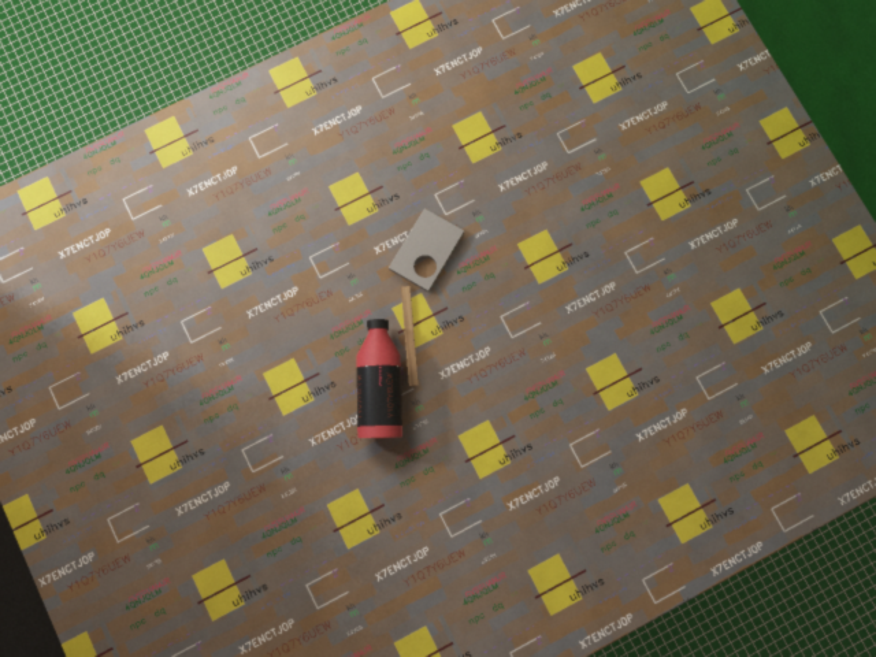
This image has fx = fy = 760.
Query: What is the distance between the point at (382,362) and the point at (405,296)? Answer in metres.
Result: Around 0.12 m
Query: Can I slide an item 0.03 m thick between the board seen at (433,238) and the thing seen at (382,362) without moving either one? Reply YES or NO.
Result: YES
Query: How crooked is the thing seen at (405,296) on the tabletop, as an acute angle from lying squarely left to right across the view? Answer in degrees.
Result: Around 85°
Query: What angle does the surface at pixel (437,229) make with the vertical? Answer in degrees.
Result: Around 90°
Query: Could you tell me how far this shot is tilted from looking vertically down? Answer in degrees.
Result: Around 9°
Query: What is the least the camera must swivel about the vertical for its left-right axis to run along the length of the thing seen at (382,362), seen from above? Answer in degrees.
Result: Around 88°
